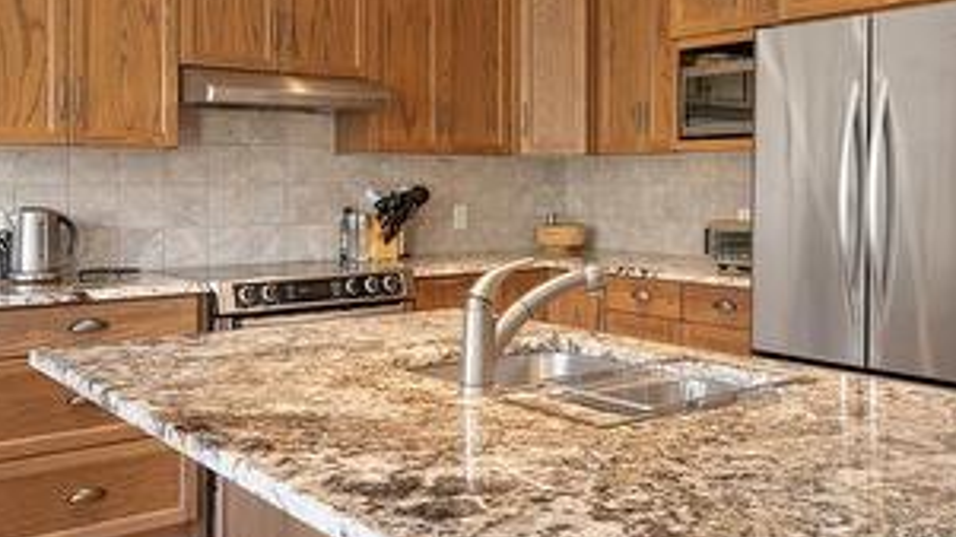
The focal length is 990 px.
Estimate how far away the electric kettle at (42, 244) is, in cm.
337.7
